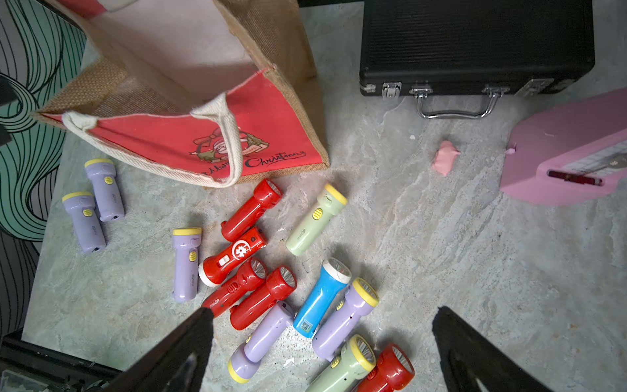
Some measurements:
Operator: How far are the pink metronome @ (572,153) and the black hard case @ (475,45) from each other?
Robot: 7.1 inches
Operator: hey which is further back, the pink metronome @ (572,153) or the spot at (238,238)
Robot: The spot at (238,238)
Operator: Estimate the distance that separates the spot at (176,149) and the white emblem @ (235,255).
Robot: 7.3 inches
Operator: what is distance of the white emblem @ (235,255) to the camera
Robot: 15.1 inches
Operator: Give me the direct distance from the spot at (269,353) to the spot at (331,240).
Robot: 8.2 inches
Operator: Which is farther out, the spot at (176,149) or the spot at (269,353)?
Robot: The spot at (269,353)
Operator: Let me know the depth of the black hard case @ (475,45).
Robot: 12.3 inches
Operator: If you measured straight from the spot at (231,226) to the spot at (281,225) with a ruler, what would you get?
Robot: 3.4 inches
